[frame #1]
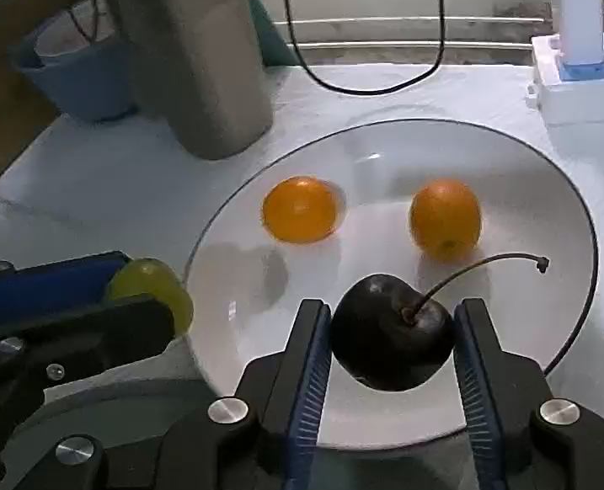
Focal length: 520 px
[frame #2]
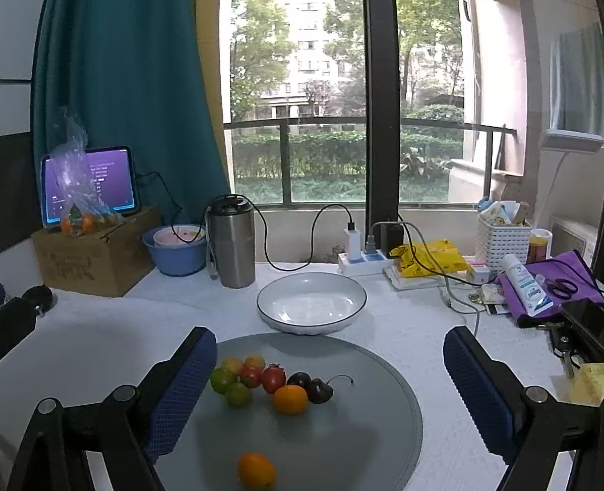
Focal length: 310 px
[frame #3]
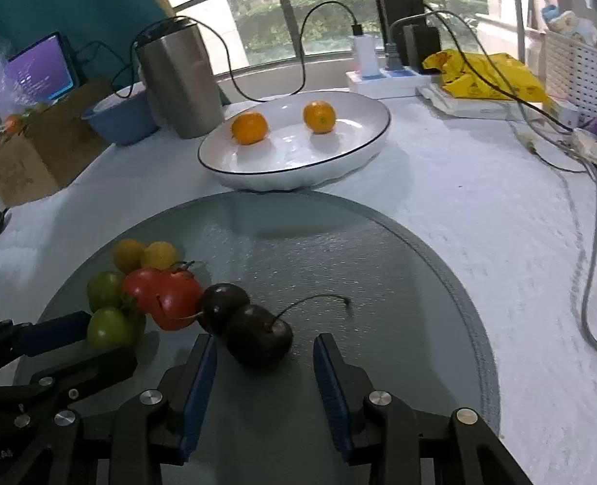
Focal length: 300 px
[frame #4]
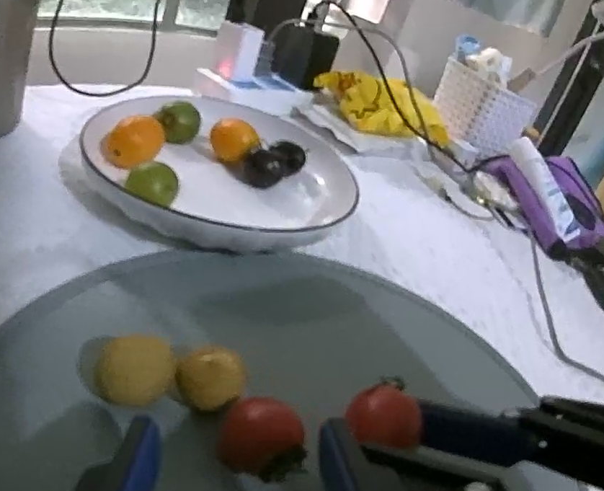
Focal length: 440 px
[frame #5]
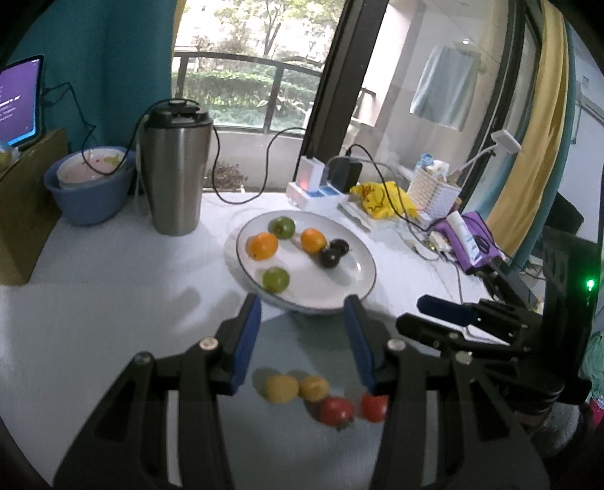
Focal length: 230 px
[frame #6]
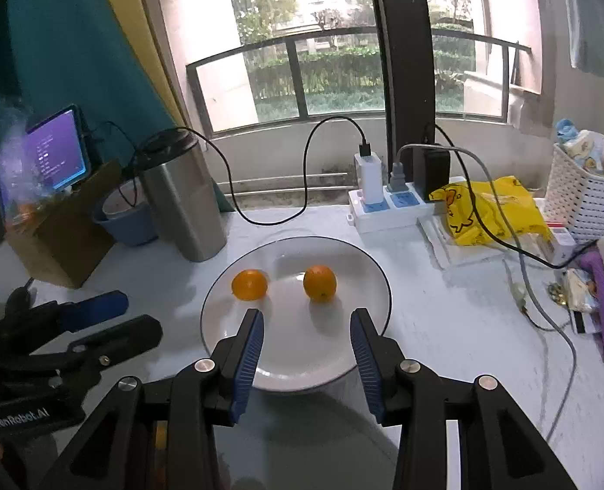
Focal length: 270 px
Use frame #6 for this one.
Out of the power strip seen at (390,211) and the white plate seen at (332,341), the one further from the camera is the power strip.
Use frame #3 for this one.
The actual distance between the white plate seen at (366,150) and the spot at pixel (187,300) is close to 6in.
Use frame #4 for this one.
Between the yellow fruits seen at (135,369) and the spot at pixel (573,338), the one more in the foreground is the yellow fruits seen at (135,369).
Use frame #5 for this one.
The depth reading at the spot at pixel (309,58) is 16in.
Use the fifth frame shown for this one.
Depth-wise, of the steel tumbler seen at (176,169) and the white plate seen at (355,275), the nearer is the steel tumbler.
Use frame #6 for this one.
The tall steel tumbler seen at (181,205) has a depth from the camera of 11in.
